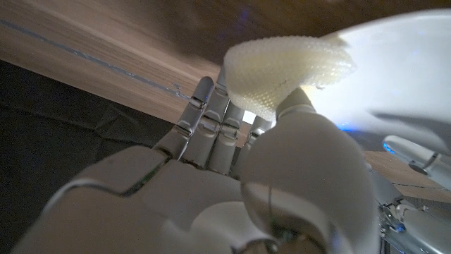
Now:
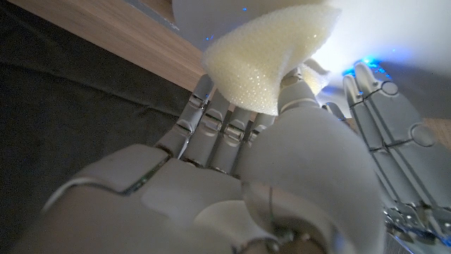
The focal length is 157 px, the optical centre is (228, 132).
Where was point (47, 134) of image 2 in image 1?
hidden
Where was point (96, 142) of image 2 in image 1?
hidden
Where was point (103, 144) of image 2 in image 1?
hidden
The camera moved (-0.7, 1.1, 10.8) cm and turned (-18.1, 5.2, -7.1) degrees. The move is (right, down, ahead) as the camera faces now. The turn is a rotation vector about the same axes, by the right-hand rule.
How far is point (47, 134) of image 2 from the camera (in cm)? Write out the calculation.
Match in image 1: hidden, so can't triangulate
Depth by eye ≈ 33.2 cm
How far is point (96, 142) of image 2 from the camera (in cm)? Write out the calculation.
Match in image 1: hidden, so can't triangulate
Depth by eye ≈ 36.8 cm
